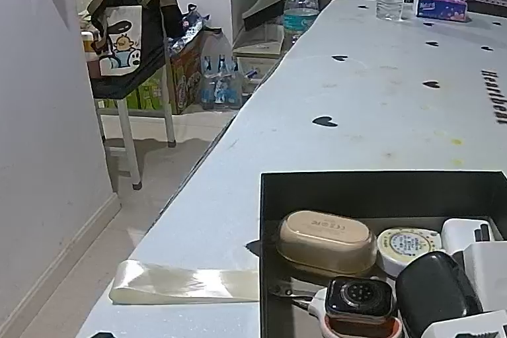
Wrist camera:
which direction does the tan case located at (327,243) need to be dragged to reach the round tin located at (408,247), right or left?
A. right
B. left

A. right

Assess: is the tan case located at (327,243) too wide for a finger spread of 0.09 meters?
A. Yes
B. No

B. No

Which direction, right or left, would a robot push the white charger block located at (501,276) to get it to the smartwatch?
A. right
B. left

B. left

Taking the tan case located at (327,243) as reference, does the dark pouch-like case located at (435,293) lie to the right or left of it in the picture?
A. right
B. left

A. right

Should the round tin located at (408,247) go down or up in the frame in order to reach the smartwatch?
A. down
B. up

A. down

